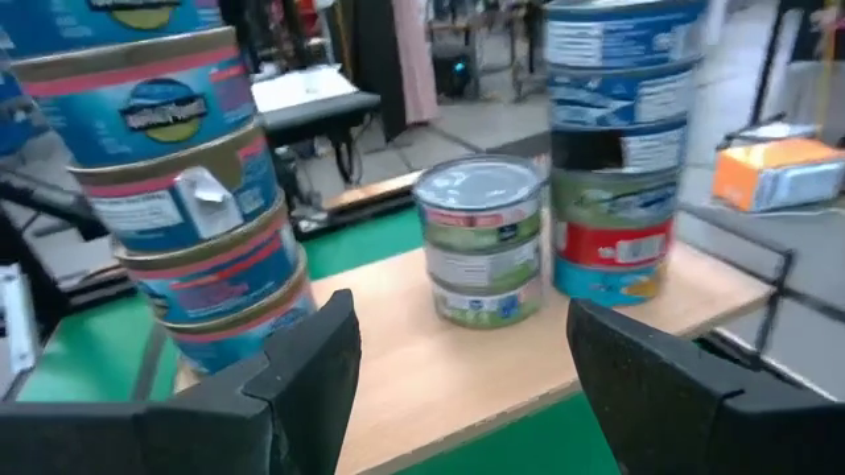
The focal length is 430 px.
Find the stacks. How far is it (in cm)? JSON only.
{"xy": [485, 240], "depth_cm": 26.0}
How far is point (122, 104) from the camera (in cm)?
15.7
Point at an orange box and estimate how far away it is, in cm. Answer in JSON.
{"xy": [780, 172], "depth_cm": 206.6}
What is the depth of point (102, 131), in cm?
16.0
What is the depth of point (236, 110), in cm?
18.7
